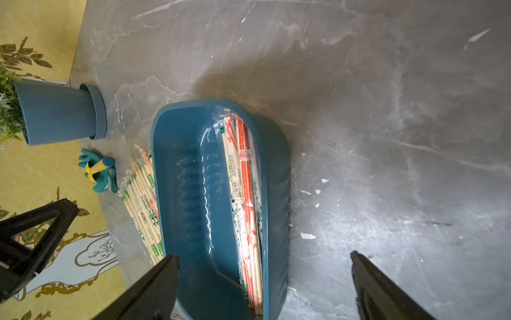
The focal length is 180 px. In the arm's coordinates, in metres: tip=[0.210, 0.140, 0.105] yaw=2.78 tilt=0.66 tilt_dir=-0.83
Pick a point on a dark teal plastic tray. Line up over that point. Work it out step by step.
Dark teal plastic tray: pixel (189, 157)
Spot straight below the gripper: (318, 199)
Offset right in the picture ≈ -0.170 m
Offset up in the picture ≈ 0.026 m
Picture right, in the arm's axes = (cos(yaw), sin(yaw)) = (cos(2.78), sin(2.78)) = (-0.935, 0.354)
Picture up, in the arm's axes = (-sin(yaw), cos(yaw)) = (-0.354, -0.935)
Move = offset right · picture right + offset up · picture up = -0.170 · (-0.935, 0.354) + 0.026 · (-0.354, -0.935) = (0.150, -0.084) m
Goal = tip + move = (0.210, 0.140) + (0.150, -0.084) = (0.360, 0.056) m
Length of the move = √(0.150² + (-0.084)²) = 0.172 m
Lined up before the move (within 0.02 m)? 0.172 ≥ 0.02, so no
